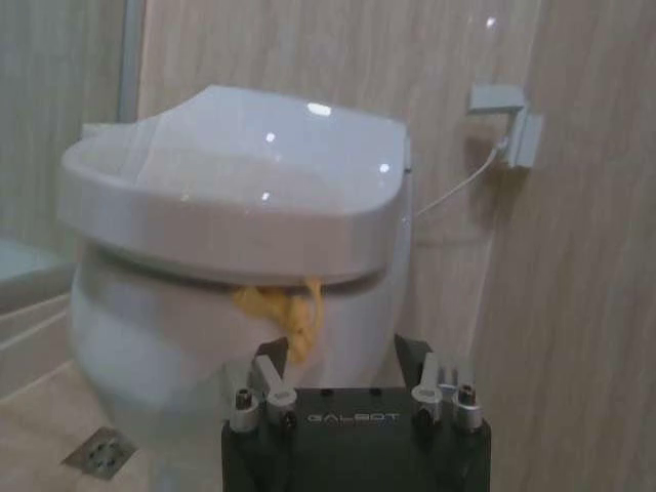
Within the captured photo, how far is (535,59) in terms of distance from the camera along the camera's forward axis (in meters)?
0.74

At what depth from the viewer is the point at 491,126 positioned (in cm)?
80.5

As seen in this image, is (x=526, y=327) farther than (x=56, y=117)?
No

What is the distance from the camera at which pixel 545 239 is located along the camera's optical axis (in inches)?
20.90

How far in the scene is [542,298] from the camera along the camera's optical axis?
50.0cm

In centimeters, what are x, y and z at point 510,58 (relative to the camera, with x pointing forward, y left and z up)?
(79.4, -43.2, 35.0)

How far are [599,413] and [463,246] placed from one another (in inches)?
19.17

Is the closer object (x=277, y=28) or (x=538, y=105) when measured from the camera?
(x=538, y=105)

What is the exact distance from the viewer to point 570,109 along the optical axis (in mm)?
530

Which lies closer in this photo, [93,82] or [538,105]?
[538,105]

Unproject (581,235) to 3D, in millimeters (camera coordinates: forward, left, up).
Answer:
(434, -331, 17)

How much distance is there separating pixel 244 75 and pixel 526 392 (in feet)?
2.74

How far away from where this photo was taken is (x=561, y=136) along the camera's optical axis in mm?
545

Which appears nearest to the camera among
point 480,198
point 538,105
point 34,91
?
point 538,105

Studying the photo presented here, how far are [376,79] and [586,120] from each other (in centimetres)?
49.9

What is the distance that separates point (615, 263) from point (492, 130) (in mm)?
511

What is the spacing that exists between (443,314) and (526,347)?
303mm

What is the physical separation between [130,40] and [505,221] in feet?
3.42

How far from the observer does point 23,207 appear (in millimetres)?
957

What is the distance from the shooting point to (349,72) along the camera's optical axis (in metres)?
0.87

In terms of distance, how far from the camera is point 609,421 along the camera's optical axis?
1.072 feet

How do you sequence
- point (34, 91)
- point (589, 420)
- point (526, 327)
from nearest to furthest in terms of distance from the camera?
1. point (589, 420)
2. point (526, 327)
3. point (34, 91)

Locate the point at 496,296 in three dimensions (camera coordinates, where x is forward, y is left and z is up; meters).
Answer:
(0.688, -0.343, -0.070)
